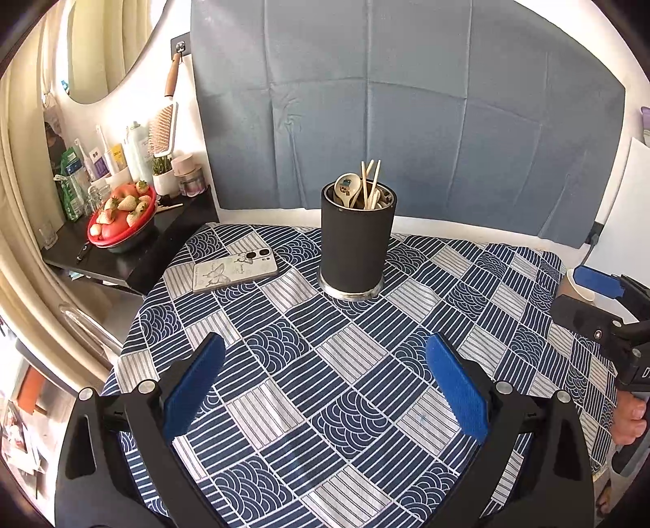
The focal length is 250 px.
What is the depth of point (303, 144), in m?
0.486
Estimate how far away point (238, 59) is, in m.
0.361
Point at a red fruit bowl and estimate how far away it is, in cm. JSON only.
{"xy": [122, 215], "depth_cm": 35.1}
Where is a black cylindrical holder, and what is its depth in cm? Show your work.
Position in the image: (355, 248)
Edges: (321, 240), (388, 243)
Size in pixels = sqrt((388 - 321)**2 + (243 - 240)**2) = 67 px
Physical size ~ 9.6 cm
Depth = focal length * physical size / size in pixels = 250 * 9.6 / 67 = 35.8 cm
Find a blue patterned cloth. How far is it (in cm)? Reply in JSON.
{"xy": [345, 386], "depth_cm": 29.1}
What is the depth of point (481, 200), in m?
0.501
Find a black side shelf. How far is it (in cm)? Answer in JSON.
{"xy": [134, 260], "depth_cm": 37.4}
